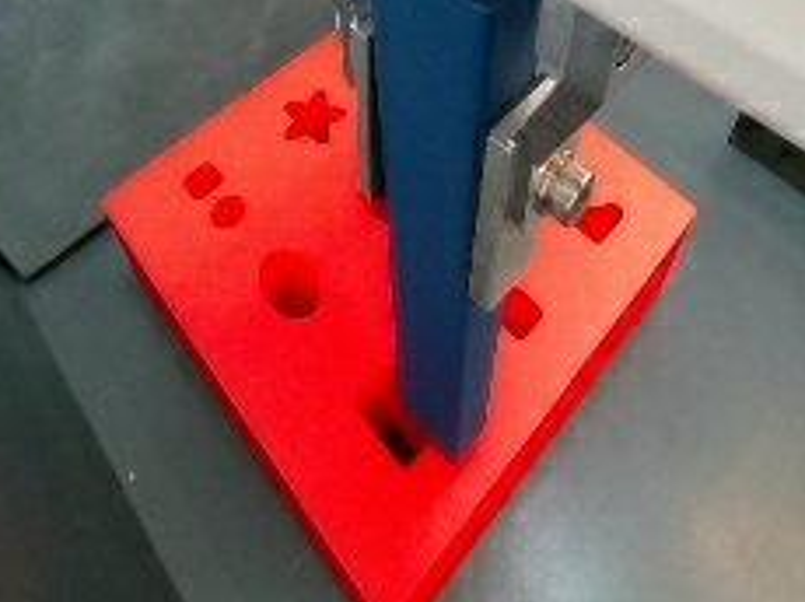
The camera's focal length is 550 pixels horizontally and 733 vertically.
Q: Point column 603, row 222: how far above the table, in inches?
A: 1.6 in
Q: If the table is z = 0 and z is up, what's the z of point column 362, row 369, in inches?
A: 1.9 in
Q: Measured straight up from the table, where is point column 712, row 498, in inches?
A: 0.0 in
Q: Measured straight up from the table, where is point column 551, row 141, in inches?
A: 7.4 in
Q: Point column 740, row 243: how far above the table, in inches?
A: 0.0 in
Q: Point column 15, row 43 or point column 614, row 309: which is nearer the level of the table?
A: point column 614, row 309
